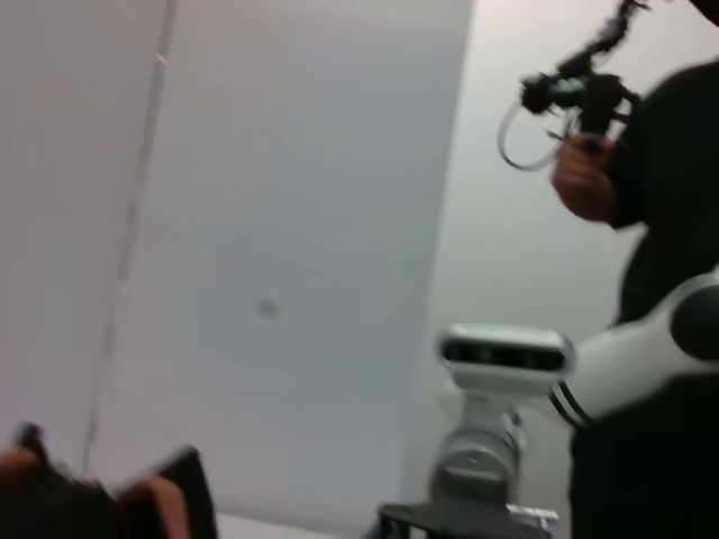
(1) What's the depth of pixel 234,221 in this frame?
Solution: The depth is 915 millimeters.
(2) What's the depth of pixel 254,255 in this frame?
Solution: The depth is 914 millimeters.
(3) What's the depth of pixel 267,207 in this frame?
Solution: The depth is 912 millimeters.
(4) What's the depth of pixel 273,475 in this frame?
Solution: The depth is 908 millimeters.
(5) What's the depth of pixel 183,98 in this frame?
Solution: The depth is 915 millimeters.
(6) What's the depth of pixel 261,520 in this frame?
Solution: The depth is 898 millimeters.
